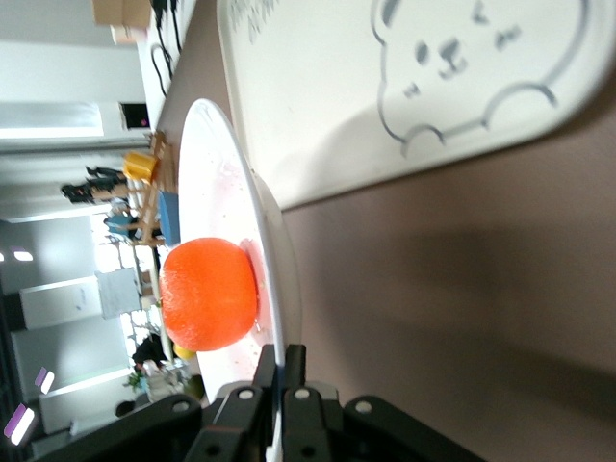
Input: For a two-finger grasp, how wide is the orange @ (208, 288)? Reply in plain English.
Output: 5.3 cm or so.
